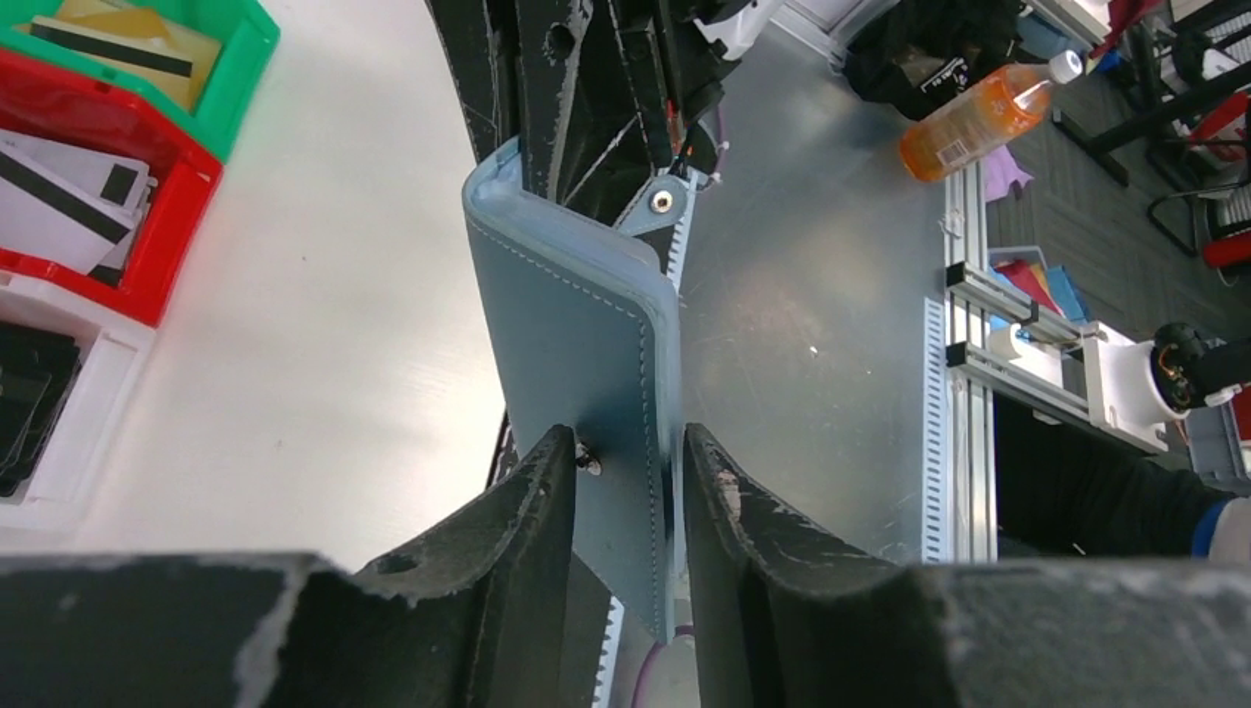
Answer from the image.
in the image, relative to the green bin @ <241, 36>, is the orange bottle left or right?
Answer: right
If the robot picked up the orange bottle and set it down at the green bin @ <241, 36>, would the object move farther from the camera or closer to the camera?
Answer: closer
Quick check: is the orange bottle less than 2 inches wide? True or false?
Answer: false
